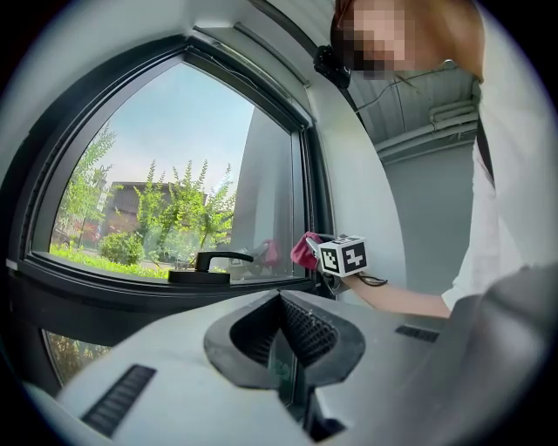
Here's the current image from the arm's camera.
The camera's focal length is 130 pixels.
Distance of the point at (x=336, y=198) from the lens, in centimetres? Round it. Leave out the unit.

49

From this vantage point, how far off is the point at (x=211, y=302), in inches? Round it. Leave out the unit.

7

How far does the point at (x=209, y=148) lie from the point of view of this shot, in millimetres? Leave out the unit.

349

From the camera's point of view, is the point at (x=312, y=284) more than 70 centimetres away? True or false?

False

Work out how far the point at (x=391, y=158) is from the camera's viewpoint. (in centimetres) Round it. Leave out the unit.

136

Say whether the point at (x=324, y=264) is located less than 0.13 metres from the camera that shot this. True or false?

False

